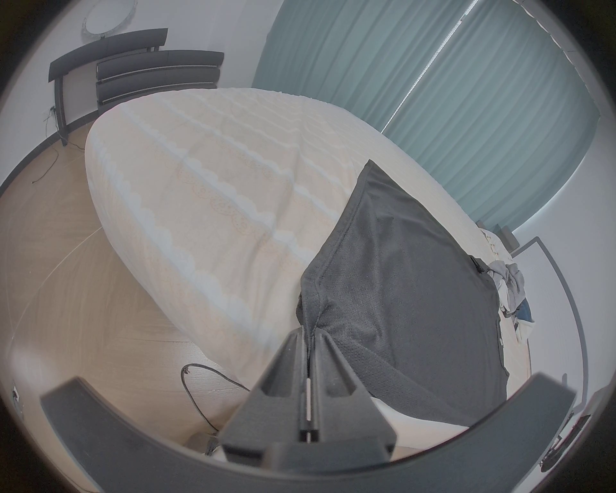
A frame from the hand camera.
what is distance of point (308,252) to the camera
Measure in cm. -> 15.8
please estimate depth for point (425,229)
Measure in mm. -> 298
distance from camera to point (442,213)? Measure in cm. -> 48.0
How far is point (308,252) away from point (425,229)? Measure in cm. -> 28.2
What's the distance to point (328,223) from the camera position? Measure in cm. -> 19.3
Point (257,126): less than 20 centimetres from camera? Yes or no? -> No
